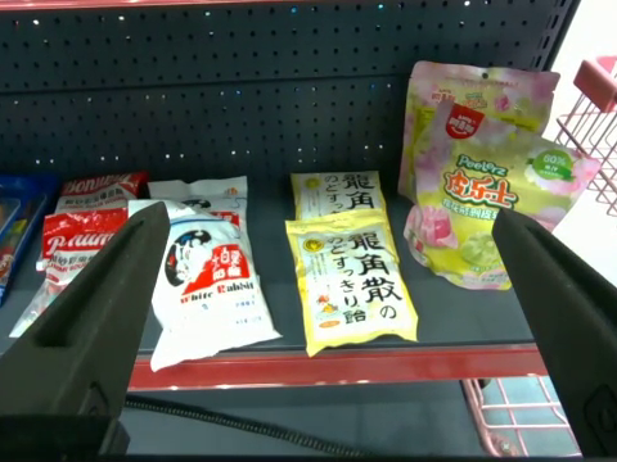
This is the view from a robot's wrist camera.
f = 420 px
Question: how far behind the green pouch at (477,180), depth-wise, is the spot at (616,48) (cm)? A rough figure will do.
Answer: ~6 centimeters.

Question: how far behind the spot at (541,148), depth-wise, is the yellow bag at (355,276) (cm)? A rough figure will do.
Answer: ~7 centimeters.

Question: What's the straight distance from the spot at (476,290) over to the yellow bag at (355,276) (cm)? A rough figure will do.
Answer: ~13 centimeters.

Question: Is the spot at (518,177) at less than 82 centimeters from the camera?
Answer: Yes.

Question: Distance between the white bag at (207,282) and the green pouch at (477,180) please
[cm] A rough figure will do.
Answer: ~27 centimeters.

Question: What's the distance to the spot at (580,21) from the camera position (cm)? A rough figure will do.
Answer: ~43 centimeters.

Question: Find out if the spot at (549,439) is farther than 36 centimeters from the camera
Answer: Yes.

